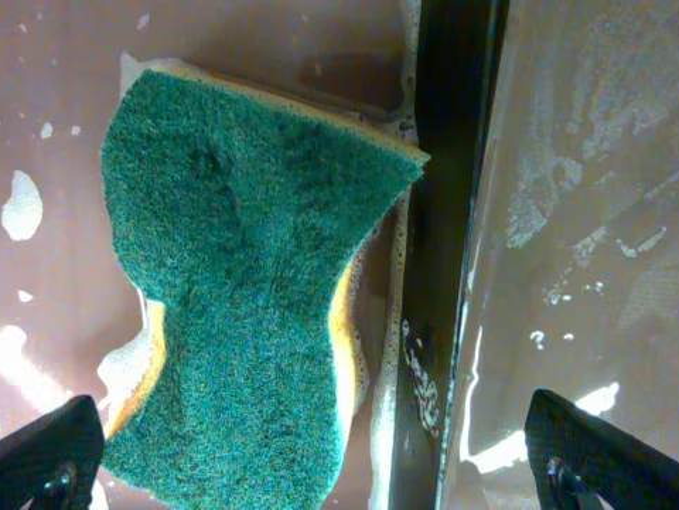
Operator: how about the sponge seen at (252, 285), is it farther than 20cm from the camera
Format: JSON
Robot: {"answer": false}
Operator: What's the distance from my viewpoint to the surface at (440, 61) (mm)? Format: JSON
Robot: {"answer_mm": 113}
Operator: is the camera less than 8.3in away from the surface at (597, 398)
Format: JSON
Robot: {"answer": true}
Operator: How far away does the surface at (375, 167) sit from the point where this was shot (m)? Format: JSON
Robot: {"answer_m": 0.100}
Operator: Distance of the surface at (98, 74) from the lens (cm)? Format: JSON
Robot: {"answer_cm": 11.9}
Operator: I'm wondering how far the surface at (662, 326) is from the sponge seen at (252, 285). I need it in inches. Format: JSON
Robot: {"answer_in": 5.2}
